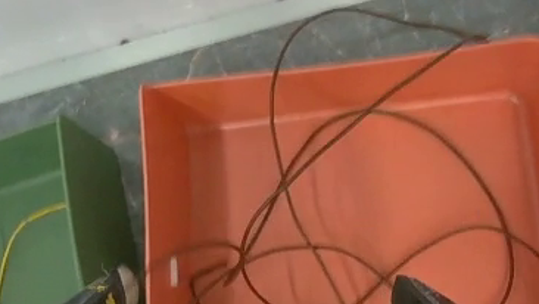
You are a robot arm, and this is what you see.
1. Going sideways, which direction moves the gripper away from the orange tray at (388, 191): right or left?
Left
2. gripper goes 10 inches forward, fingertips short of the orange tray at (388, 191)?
No
